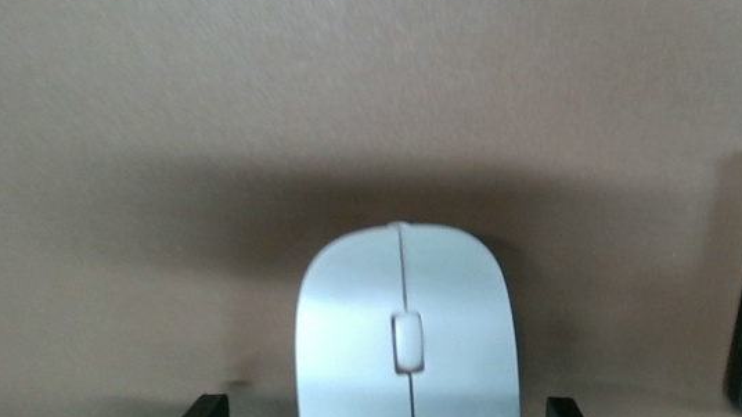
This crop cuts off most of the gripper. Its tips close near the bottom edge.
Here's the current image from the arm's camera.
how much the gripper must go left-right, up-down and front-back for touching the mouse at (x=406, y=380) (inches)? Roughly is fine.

You'd move 0 inches right, 1 inch up and 1 inch back.

